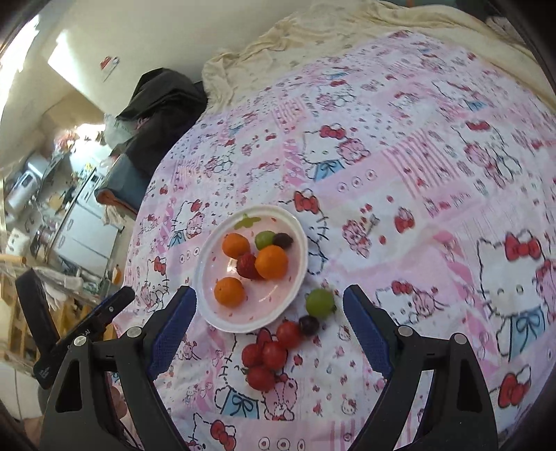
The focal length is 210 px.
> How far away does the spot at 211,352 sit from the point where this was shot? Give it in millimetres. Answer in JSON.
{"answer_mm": 271}
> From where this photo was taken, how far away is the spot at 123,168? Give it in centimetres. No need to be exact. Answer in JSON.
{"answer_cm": 57}
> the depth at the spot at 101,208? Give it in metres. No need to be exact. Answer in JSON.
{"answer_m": 2.18}
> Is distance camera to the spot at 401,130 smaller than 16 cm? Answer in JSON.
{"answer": false}
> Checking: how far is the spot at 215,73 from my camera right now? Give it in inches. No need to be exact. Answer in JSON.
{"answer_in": 41}
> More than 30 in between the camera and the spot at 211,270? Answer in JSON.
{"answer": false}
